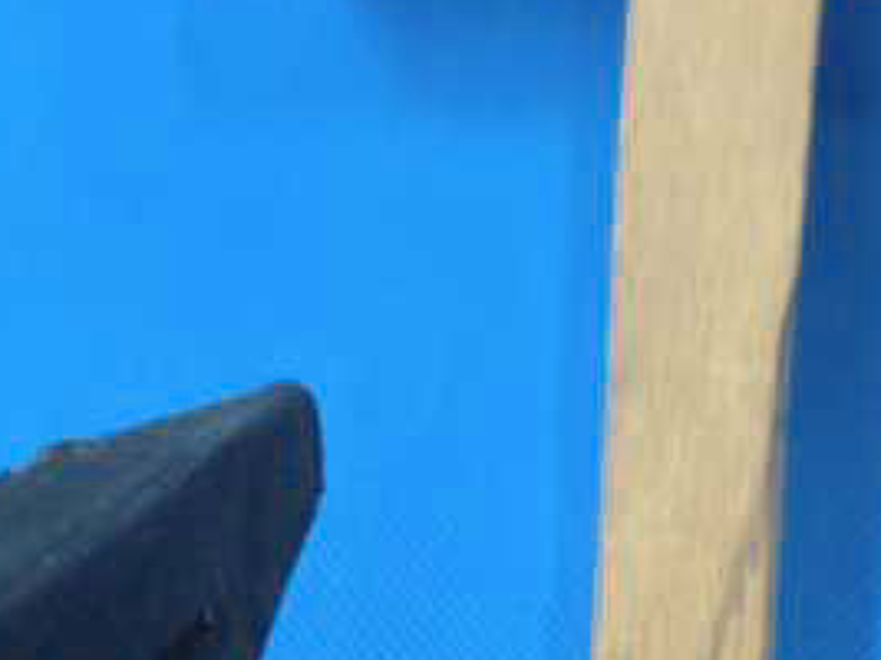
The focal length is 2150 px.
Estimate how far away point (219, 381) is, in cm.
25.4
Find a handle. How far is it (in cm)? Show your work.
Position in the image: (697, 575)
Endpoints: (604, 463), (775, 476)
Apparent span = sqrt((775 - 604)^2 + (476 - 463)^2) = 171 px
Physical span ≈ 1.9 cm
Depth = focal length * physical span / apparent span = 2150 * 1.9 / 171 = 23.9 cm
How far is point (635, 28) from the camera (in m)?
0.246
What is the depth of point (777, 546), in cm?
23.1
